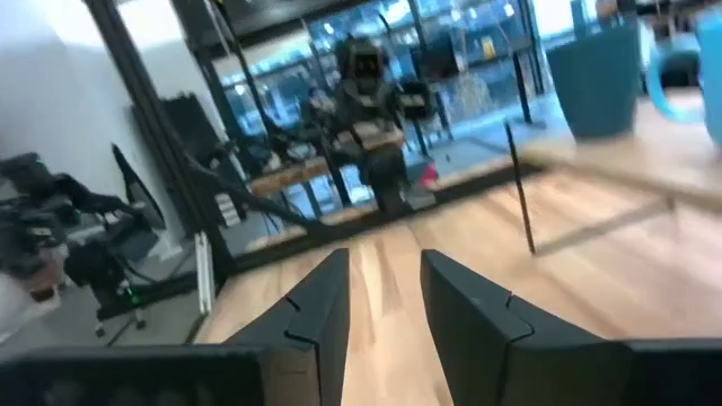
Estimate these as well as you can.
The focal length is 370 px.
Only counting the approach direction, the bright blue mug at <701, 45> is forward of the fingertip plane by 17.0 centimetres.
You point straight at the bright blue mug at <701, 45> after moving 21.8 centimetres right and 6.8 centimetres up.
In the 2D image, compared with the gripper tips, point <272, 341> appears lower.
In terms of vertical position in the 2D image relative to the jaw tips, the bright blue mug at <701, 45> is further up.
